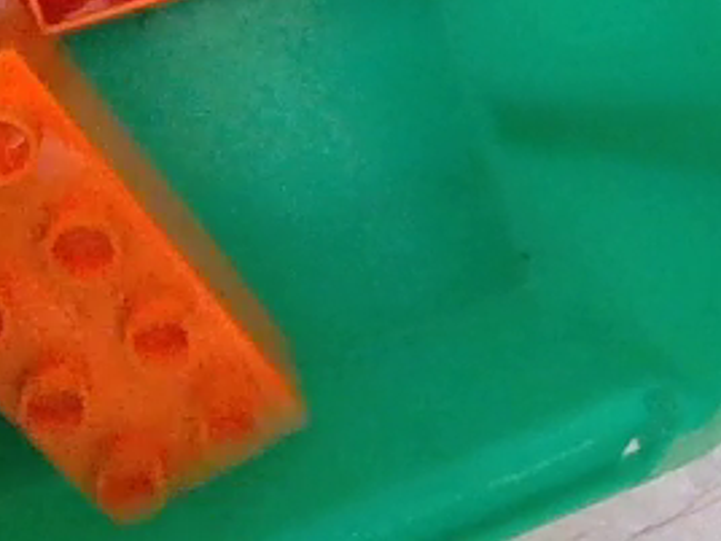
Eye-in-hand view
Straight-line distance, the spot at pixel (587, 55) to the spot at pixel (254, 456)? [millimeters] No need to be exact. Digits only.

75

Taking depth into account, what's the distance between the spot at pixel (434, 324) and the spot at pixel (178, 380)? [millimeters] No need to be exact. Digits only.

55

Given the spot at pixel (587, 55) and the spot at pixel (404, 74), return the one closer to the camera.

spot at pixel (587, 55)

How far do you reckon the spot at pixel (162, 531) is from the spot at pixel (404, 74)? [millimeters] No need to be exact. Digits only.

82

